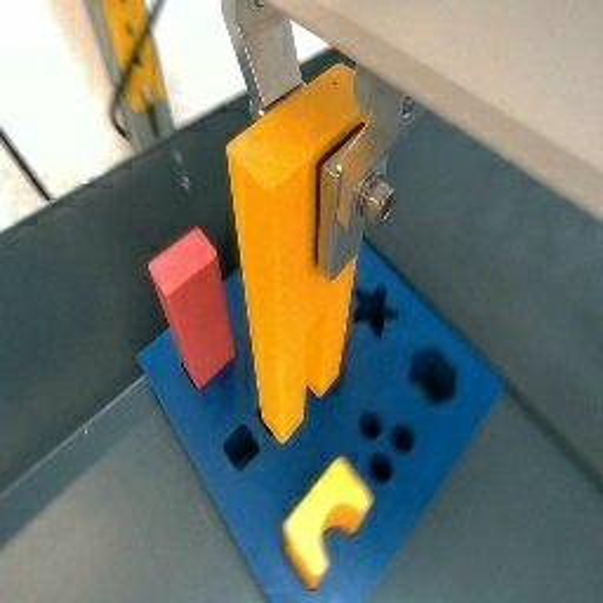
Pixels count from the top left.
Work out which of point x=528, y=535 and the short notched yellow block @ x=328, y=521 is closer to the camera. -> short notched yellow block @ x=328, y=521
depth of point x=559, y=316
I need it in centimetres. A rough figure will do. Just the number. -> 34
the depth at point x=375, y=229? I need it in centimetres. A rough figure will do. Just the number. -> 44
Say the depth of point x=246, y=314. I need it in centimetres. A rough figure will do. Just the number. -> 35
Point x=476, y=469 to the short notched yellow block @ x=328, y=521, how far? I need it in centimetres. A rough figure will do. Just the number. -> 17
How far apart are point x=559, y=316 and point x=375, y=229 in real space, point to point? I need it in centimetres. A rough figure will do. Just the number. -> 20
Work out how far point x=476, y=469 is from the camera's viewpoint. I need it in centimetres. A rough figure will do. Just the number. -> 33
How far away does point x=531, y=542 sit from the point where this was shot? I need it in centimetres. A rough figure will do. Just the number. -> 31
